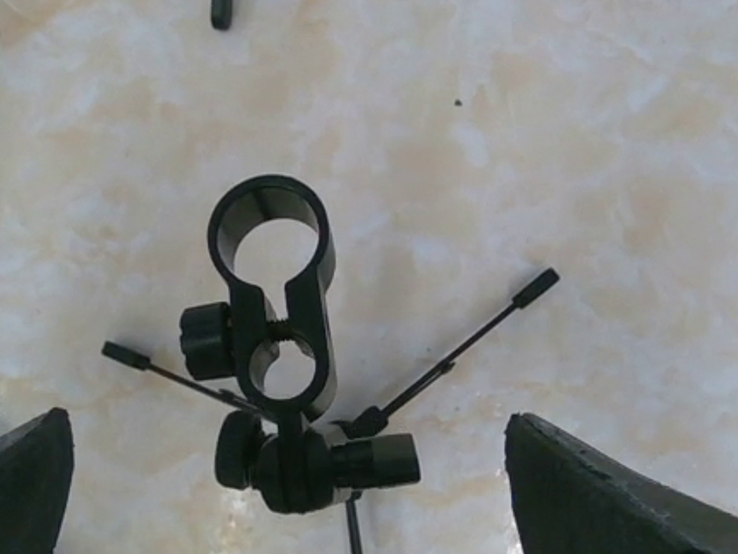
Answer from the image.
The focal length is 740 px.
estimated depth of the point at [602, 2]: 38.3 centimeters.
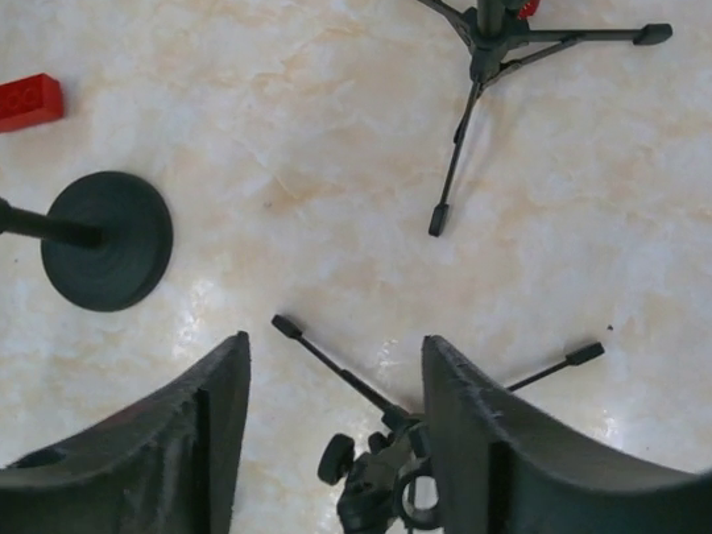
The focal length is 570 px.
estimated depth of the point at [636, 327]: 35.9 centimeters.
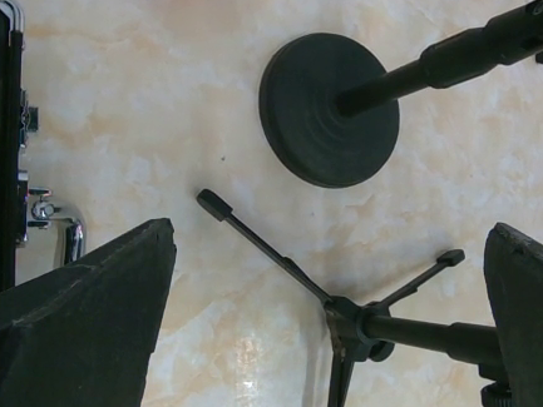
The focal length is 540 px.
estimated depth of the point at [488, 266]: 14.1 centimeters.
